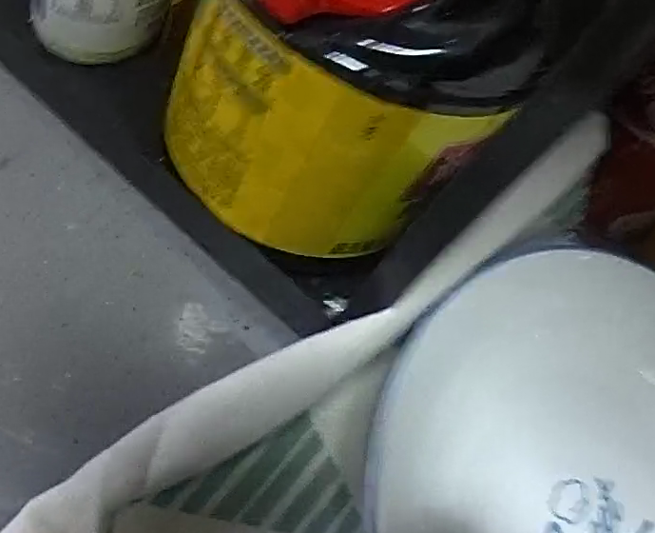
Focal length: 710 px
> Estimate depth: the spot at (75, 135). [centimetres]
24.6
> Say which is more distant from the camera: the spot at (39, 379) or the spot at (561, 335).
spot at (561, 335)
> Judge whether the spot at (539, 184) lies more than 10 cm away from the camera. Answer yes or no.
Yes.
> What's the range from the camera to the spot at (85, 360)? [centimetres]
21.2
